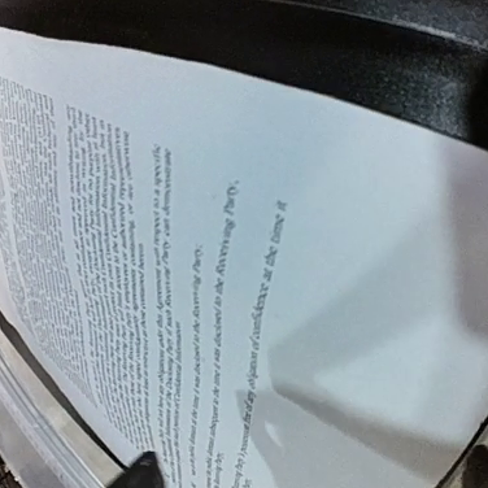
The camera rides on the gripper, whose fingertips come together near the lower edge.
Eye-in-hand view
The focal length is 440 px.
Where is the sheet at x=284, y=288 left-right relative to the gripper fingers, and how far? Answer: 0.7 centimeters to the left
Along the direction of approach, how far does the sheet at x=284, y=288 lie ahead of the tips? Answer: 2.9 centimeters
